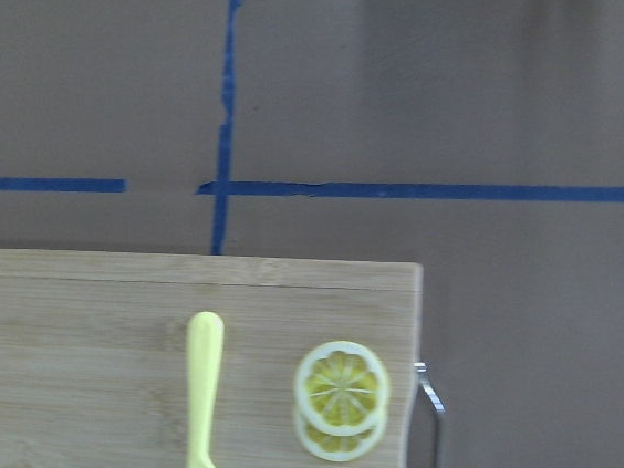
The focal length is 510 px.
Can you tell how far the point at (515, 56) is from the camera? 347 mm
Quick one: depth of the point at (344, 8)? 365 mm
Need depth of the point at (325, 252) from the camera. 352 mm
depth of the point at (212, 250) 362 mm
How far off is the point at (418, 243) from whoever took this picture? 345 mm
